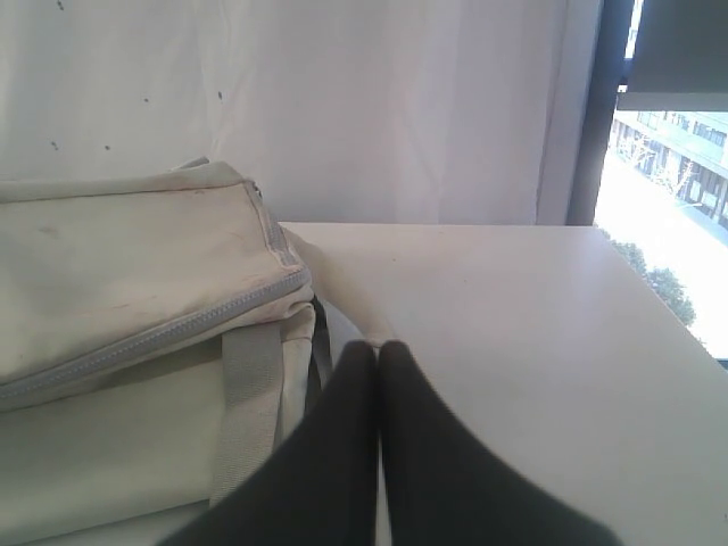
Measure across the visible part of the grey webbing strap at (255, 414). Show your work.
True span ≈ 3.3 cm
Edge pixels: (226, 412), (278, 416)
Span in pixels = √((278 - 226)² + (416 - 412)²) = 52 px
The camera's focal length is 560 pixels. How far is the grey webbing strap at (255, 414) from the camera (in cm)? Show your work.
Distance from the camera = focal length × true span / span in pixels = 560 × 3.3 / 52 = 35.5 cm
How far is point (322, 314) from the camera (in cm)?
42.3
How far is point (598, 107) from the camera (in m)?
0.79
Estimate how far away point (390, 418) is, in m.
0.09
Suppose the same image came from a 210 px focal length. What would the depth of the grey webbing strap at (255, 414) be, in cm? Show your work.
Distance from the camera = focal length × true span / span in pixels = 210 × 3.3 / 52 = 13.3 cm
